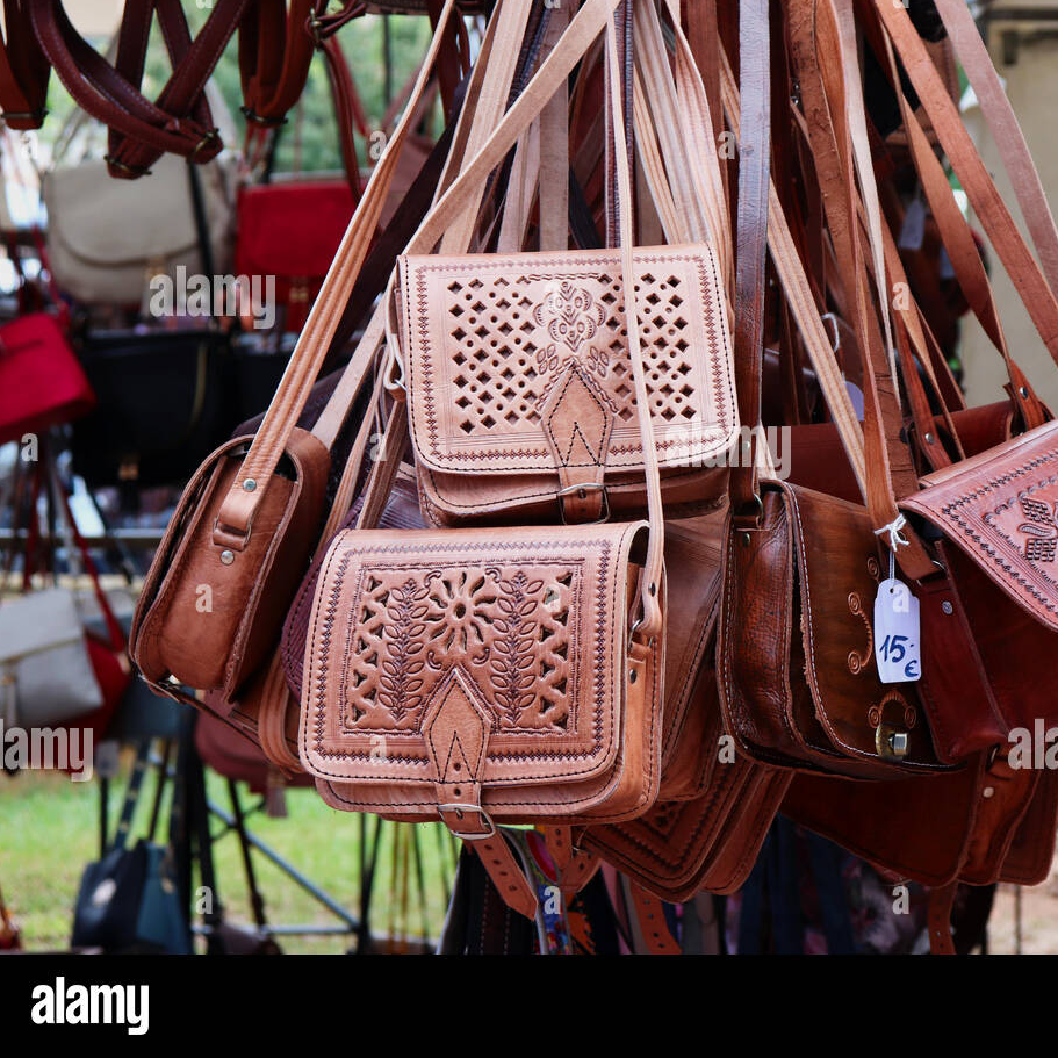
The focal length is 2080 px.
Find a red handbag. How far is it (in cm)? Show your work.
Pixel: (292, 238)
Endpoints: (285, 328), (304, 179)
Size in pixels = √((304 - 285)² + (328 - 179)²) = 150 px
True size ≈ 17.7 cm
Distance from the camera = focal length · true size / size in pixels = 2080 · 17.7 / 150 = 245.4 cm
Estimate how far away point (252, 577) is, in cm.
154.6
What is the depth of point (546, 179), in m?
1.611
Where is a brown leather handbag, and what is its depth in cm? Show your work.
Pixel: (563, 383)
Endpoints: (407, 386), (729, 378)
Size in pixels = √((729 - 407)² + (386 - 378)²) = 322 px
True size ≈ 23.5 cm
Distance from the camera = focal length · true size / size in pixels = 2080 · 23.5 / 322 = 151.8 cm
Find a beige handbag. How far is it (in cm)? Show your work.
Pixel: (143, 230)
Endpoints: (48, 243), (234, 210)
Size in pixels = √((234 - 48)² + (243 - 210)²) = 189 px
True size ≈ 22.6 cm
Distance from the camera = focal length · true size / size in pixels = 2080 · 22.6 / 189 = 248.7 cm
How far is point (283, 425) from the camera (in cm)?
155.3
